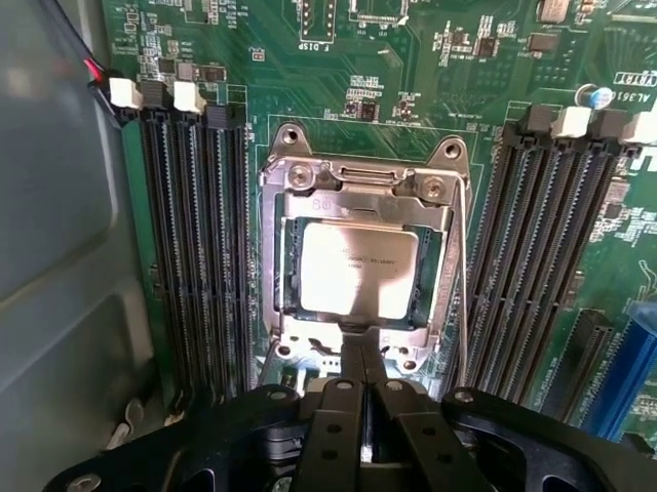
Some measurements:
Seen from the camera, the socket at pixel x=272, y=257 lies at a depth of 161 millimetres.
The range from the camera to point x=270, y=221 is 156 millimetres.
The real-world distance between point x=401, y=338 and the green motherboard at pixel x=411, y=92 is approximately 95 millimetres.
The distance from point x=190, y=175 to the socket at pixel x=272, y=257 is 44 millimetres.
The distance between the camera and the green motherboard at pixel x=411, y=92 comes out to 133 millimetres.
In this image, the depth of point x=584, y=53 is roughly 123 millimetres.
From where the picture was taken, point x=432, y=158 is about 140 millimetres away.
